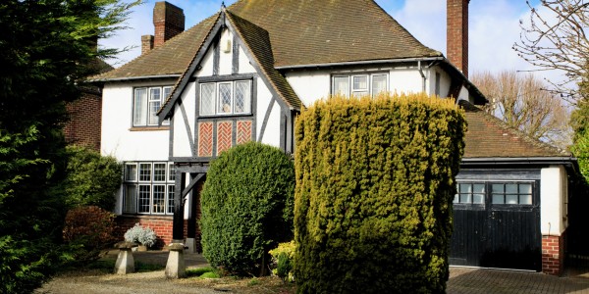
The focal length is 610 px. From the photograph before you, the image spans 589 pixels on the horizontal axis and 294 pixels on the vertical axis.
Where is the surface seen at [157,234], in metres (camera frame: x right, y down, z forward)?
(-4.45, 2.85, 19.89)

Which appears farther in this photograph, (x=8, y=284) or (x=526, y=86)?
(x=526, y=86)

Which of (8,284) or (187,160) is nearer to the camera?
(8,284)

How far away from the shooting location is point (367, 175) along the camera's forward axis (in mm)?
8875

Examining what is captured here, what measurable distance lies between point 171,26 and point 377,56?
9608 mm

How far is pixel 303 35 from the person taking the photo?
19.9m

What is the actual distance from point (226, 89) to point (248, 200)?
20.7 ft

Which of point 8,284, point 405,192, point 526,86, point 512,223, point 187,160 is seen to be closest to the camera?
point 8,284

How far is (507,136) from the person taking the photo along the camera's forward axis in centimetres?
1608

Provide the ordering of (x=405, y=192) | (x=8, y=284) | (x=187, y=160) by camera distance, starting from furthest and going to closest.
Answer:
(x=187, y=160) → (x=405, y=192) → (x=8, y=284)

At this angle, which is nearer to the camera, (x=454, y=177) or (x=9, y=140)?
(x=9, y=140)

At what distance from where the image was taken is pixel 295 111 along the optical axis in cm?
1730

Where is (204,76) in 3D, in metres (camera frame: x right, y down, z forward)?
(-2.68, -2.09, 18.27)

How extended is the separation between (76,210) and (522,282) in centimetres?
1083

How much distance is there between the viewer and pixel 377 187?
8.80 metres

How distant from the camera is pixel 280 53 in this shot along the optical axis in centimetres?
1927

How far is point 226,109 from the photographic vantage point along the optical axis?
719 inches

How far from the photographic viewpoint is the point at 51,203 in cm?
671

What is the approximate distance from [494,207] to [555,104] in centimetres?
2450

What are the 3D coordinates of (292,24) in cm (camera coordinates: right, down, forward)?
(-8, -417, 2073)

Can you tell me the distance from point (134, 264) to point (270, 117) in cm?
555

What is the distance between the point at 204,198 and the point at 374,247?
5.51 meters

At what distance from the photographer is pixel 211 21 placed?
22.6 m
